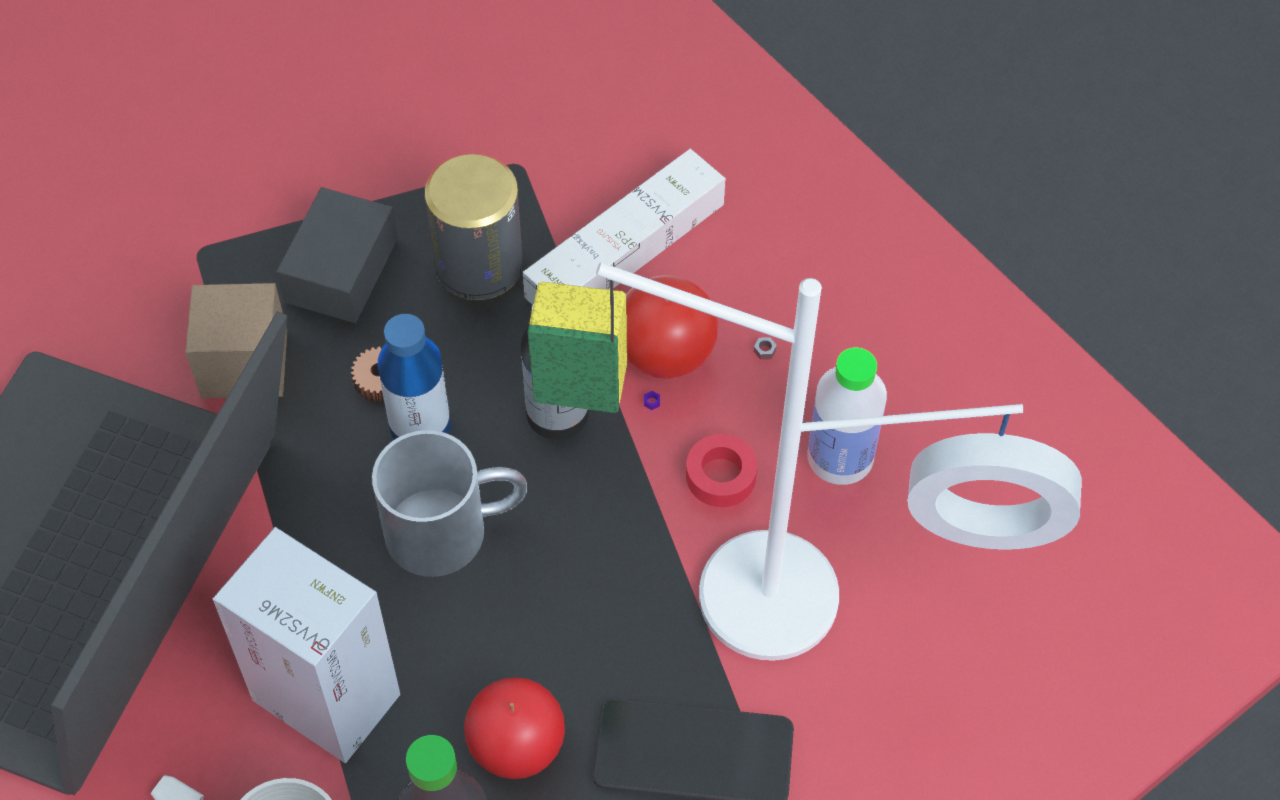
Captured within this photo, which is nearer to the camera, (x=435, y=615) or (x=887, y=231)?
(x=435, y=615)

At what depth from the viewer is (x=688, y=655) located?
155.6 centimetres

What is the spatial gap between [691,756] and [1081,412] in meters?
0.437

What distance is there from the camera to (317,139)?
181.0cm

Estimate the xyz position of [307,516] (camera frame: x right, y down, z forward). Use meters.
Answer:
(-0.260, 0.091, 1.616)

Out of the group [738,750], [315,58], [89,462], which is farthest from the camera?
[315,58]

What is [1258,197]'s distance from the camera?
2.913 m

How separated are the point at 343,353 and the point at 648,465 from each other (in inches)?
10.68

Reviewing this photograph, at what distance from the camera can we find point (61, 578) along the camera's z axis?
1.572 meters

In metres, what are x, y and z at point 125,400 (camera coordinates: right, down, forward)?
(-0.413, 0.000, 1.656)

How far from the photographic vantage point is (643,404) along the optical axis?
1671mm

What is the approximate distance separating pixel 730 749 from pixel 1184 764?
3.749ft

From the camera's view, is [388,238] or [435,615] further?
[388,238]

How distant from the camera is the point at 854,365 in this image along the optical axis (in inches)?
60.26

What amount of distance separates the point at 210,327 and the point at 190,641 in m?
0.247

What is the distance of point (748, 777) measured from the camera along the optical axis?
58.96 inches

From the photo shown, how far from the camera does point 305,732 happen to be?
151.1cm

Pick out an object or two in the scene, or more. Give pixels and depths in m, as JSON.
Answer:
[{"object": "laptop", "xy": [89, 531], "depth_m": 1.593}]
